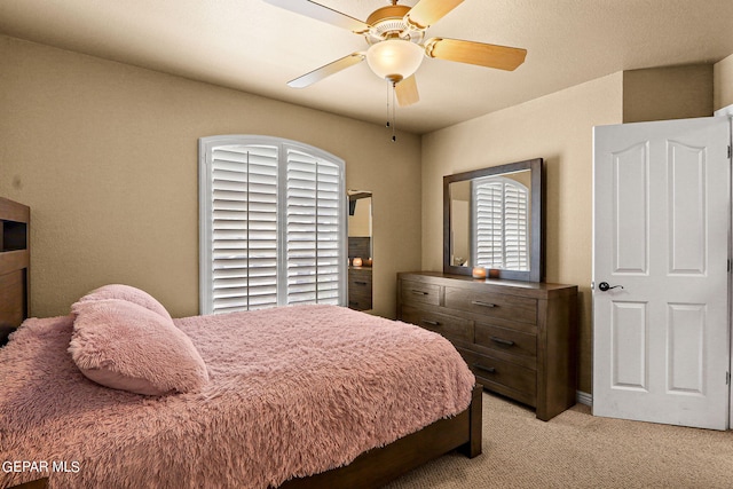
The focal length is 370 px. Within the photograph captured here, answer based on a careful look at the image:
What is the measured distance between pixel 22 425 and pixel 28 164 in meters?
2.07

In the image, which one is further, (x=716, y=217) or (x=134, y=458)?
(x=716, y=217)

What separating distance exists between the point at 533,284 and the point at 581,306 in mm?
404

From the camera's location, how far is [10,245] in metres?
2.24

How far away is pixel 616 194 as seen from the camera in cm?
274

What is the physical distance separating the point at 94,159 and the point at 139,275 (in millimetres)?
871

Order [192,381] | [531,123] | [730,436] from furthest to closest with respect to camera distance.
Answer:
[531,123] > [730,436] > [192,381]

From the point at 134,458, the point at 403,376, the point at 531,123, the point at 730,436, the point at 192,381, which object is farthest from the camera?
the point at 531,123

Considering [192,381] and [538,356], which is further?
[538,356]

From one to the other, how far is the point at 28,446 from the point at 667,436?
10.8 ft

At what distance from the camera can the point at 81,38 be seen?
234cm

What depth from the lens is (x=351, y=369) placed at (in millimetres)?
1667

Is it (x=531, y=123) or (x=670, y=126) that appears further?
(x=531, y=123)

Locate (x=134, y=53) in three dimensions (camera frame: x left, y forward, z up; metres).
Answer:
(1.59, 2.53, 1.31)

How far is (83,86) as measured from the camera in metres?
2.55

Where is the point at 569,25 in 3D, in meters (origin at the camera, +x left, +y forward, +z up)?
(-1.21, 2.19, 1.30)

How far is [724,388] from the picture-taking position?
2471mm

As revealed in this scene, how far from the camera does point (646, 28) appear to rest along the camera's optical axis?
221 cm

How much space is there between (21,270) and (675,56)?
4.48 metres

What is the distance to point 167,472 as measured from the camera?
3.75 ft

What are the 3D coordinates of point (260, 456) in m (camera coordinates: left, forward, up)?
(0.38, 1.32, -0.76)

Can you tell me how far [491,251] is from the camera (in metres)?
3.65

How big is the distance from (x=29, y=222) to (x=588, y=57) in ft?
12.8
